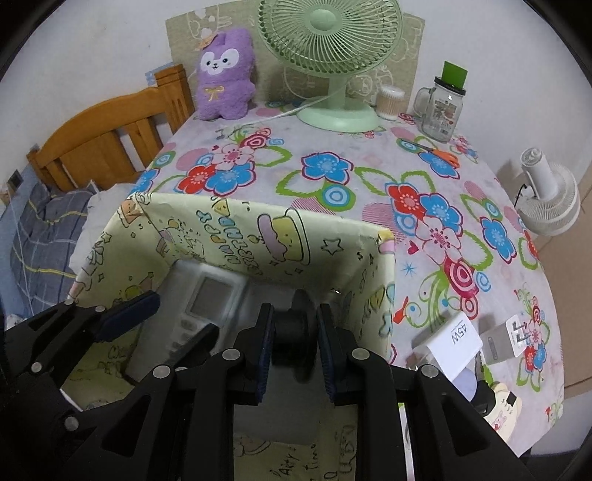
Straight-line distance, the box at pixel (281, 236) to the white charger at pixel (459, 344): 173 mm.
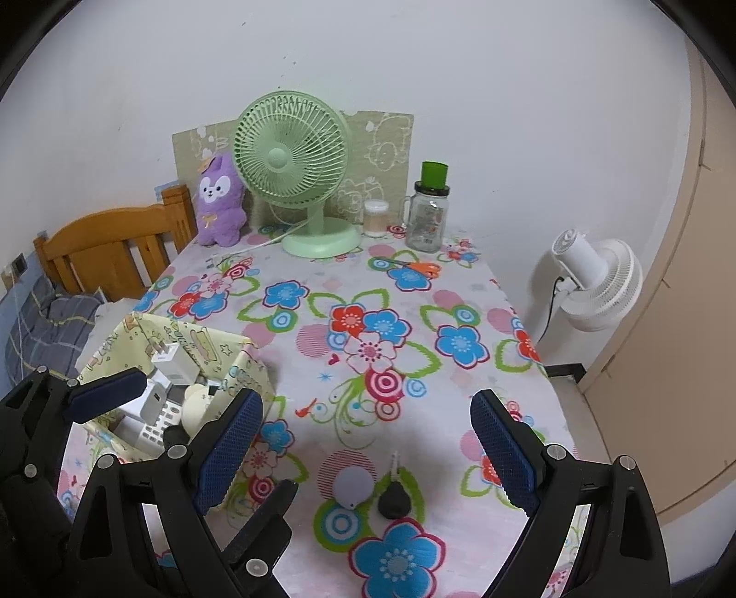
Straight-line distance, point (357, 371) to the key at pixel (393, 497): 162 mm.
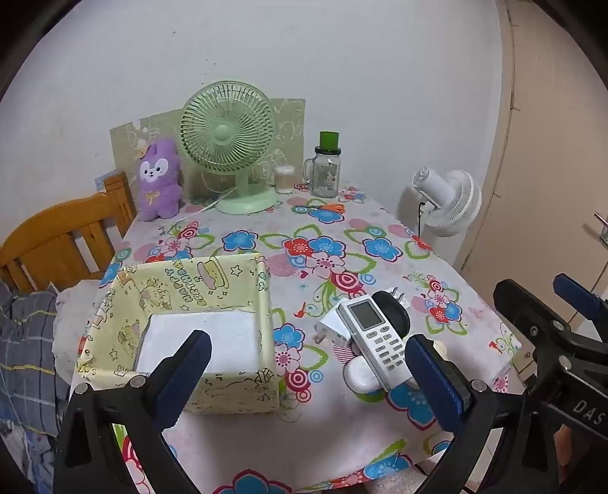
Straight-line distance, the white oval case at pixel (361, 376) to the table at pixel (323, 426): 68 mm.
